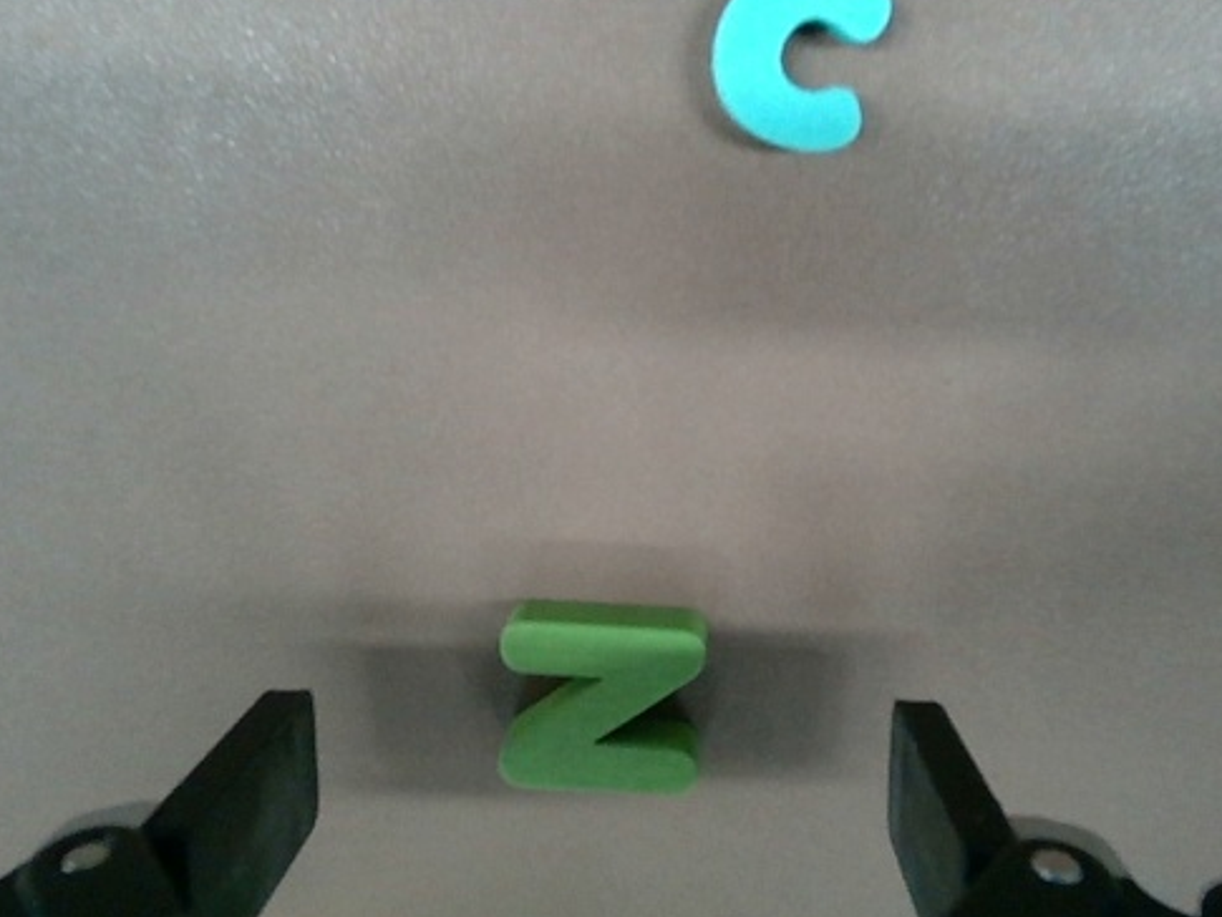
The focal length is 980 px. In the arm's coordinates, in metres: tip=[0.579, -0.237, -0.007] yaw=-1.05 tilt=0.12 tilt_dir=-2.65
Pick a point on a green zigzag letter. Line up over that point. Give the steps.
Green zigzag letter: at (588, 736)
Where the gripper would land: (604, 745)
Offset right in the picture ≈ -0.001 m
Offset up in the picture ≈ 0.008 m
Picture right, in the arm's axes = (cos(yaw), sin(yaw)) = (cos(-1.05), sin(-1.05)) = (0.498, -0.867)
Picture up, in the arm's axes = (-sin(yaw), cos(yaw)) = (0.867, 0.498)
Move = offset right × picture right + offset up × picture up = -0.001 × (0.498, -0.867) + 0.008 × (0.867, 0.498) = (0.006, 0.005) m
Target = tip + move = (0.579, -0.237) + (0.006, 0.005) = (0.585, -0.232) m
Length of the move = √(0.006² + 0.005²) = 0.008 m
Lined up to begin with (within 0.02 m)? 0.008 < 0.02, so yes
